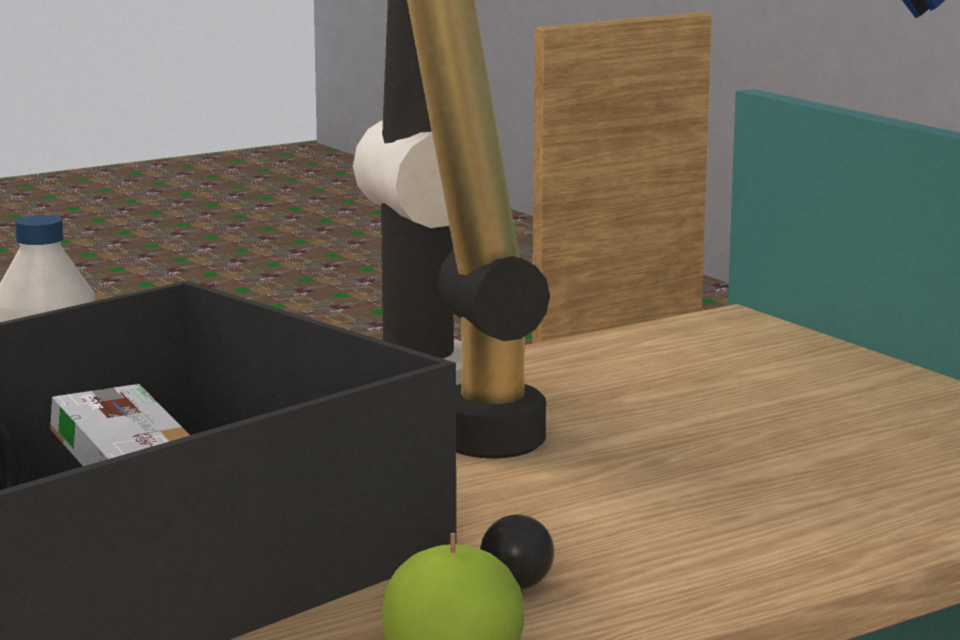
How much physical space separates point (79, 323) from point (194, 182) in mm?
4621

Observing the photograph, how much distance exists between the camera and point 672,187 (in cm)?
390.1

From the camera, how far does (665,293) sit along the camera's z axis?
3.954 metres

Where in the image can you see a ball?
(521, 547)

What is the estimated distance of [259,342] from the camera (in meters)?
1.295

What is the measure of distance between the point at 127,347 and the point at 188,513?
0.290 metres

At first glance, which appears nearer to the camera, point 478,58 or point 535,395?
point 478,58

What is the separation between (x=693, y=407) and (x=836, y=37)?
9.888 feet

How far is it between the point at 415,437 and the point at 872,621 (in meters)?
0.286

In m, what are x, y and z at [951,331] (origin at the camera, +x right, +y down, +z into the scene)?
(0.359, 0.009, 1.531)

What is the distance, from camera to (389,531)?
3.809ft

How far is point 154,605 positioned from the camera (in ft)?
3.437

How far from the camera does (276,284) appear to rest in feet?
15.626

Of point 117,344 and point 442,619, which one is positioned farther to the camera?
point 117,344

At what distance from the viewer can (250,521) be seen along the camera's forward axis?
1083 mm

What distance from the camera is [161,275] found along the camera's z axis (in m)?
4.841

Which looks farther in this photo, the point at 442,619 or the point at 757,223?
the point at 757,223

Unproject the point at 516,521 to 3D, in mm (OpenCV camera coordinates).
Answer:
(21, 115, 1142)
